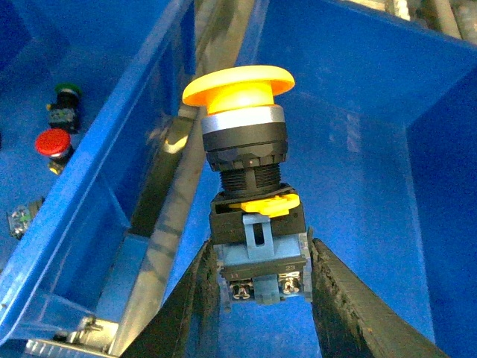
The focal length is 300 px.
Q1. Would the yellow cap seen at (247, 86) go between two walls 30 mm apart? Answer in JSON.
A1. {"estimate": true}

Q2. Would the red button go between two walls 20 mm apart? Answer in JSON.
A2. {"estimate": false}

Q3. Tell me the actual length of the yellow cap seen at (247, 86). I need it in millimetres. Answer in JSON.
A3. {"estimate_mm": 34}

